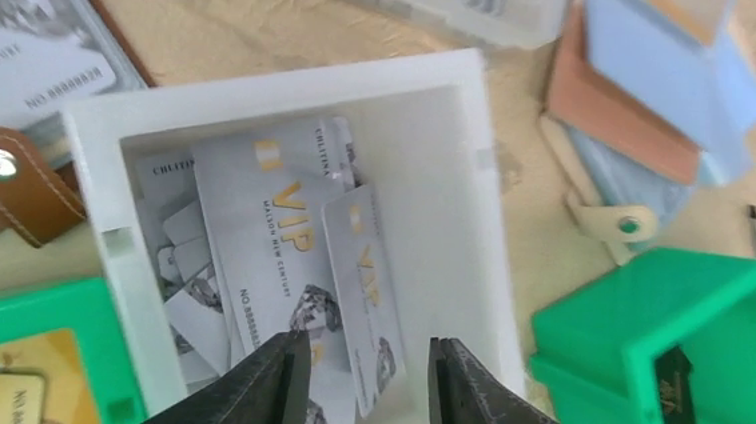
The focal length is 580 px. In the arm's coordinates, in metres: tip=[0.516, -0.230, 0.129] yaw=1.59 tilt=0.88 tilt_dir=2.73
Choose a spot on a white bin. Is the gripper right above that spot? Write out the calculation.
White bin: pixel (450, 178)
Spot straight below the gripper: (277, 302)
Gap right in the picture ≈ 0.048 m
Gap up in the picture ≈ 0.047 m
Picture right, in the arm's axes = (cos(yaw), sin(yaw)) = (cos(1.59), sin(1.59)) = (-0.019, 1.000)
Picture up, in the arm's axes = (-sin(yaw), cos(yaw)) = (-1.000, -0.019)
Move = gap right * picture right + gap up * picture up = 0.048 * (-0.019, 1.000) + 0.047 * (-1.000, -0.019) = (-0.048, 0.047) m
Goal = tip + move = (0.516, -0.230) + (-0.048, 0.047) = (0.468, -0.183) m
Distance to move = sqrt((-0.048)^2 + 0.047^2) = 0.067 m
Lined up (within 0.02 m)? 0.067 >= 0.02, so no
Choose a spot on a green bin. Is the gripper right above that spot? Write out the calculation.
Green bin: pixel (713, 304)
Spot straight below the gripper: (277, 302)
Gap right in the picture ≈ 0.179 m
Gap up in the picture ≈ -0.004 m
Picture right, in the arm's axes = (cos(yaw), sin(yaw)) = (cos(1.59), sin(1.59)) = (-0.019, 1.000)
Picture up, in the arm's axes = (-sin(yaw), cos(yaw)) = (-1.000, -0.019)
Move = gap right * picture right + gap up * picture up = 0.179 * (-0.019, 1.000) + (-0.004) * (-1.000, -0.019) = (0.001, 0.179) m
Goal = tip + move = (0.516, -0.230) + (0.001, 0.179) = (0.517, -0.051) m
Distance to move = sqrt(0.001^2 + 0.179^2) = 0.179 m
Lined up (within 0.02 m)? 0.179 >= 0.02, so no
